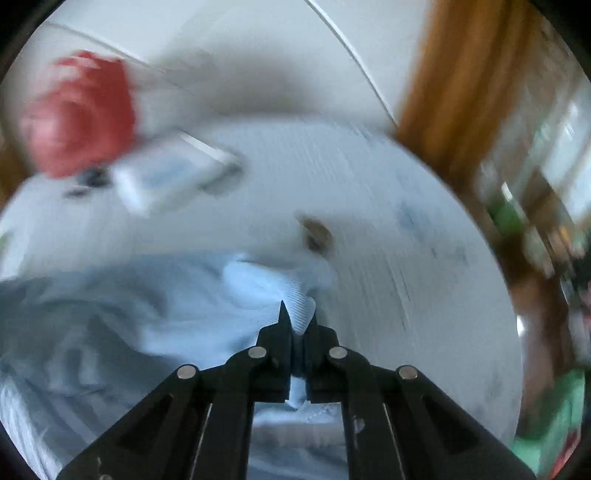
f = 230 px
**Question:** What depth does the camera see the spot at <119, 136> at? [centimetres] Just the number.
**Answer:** 30.9

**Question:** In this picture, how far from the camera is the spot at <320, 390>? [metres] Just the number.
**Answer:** 0.066

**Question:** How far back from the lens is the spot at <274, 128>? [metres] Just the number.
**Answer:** 0.384

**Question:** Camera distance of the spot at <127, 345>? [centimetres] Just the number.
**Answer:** 15.6

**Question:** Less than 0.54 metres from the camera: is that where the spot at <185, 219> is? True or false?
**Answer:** True.

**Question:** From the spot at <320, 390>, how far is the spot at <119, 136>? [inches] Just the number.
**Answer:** 20.3

